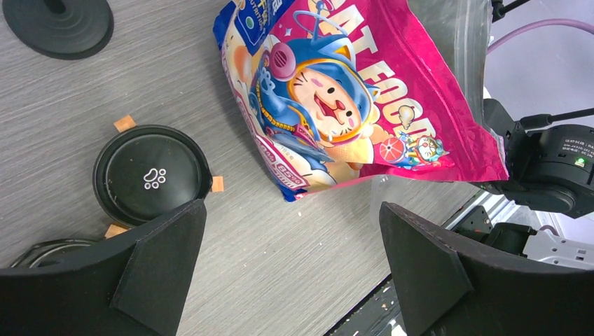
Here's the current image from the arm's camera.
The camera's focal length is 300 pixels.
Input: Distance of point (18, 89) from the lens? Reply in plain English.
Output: The camera is 35.9 cm from point (18, 89).
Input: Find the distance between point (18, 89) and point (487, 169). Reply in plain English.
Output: approx 50.3 cm
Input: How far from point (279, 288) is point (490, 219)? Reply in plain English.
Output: Close to 49.7 cm.
